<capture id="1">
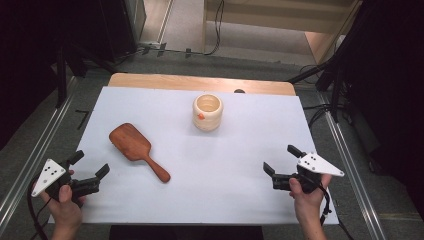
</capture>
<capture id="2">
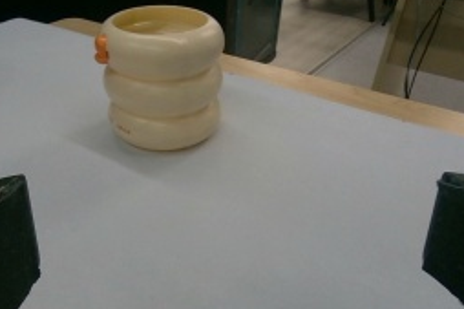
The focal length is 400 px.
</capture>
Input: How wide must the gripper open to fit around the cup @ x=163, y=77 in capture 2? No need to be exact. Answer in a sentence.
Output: From the image, the width of the cup @ x=163, y=77 in capture 2 is estimated at 97 mm.
